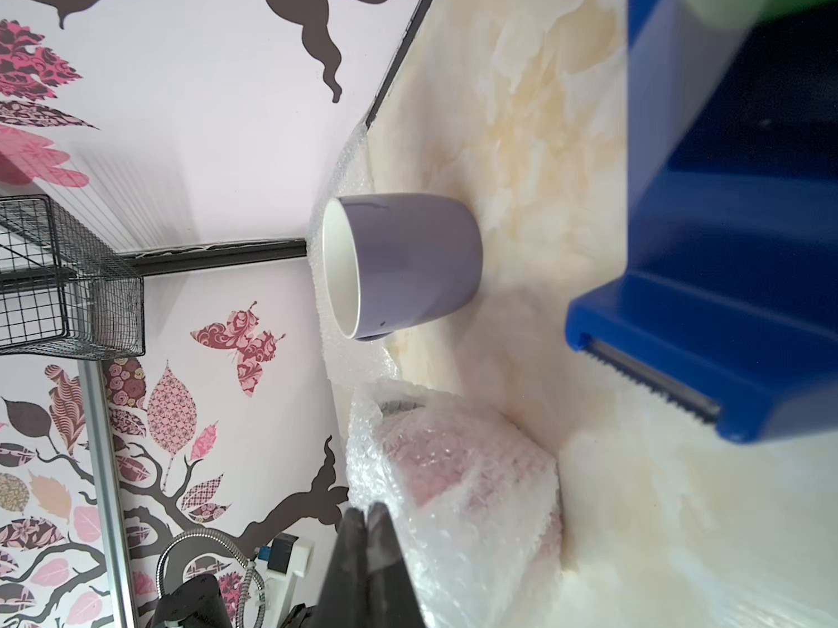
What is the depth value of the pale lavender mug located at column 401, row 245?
8.6 inches

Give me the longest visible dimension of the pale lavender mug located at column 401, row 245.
4.5 inches

